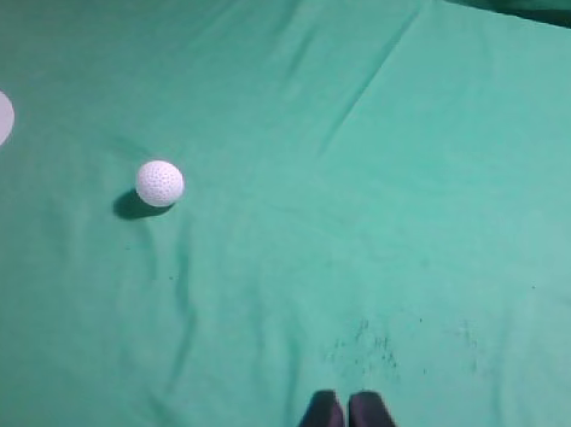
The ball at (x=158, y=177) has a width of 3.8 cm.
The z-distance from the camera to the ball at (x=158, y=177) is 49.8 cm.
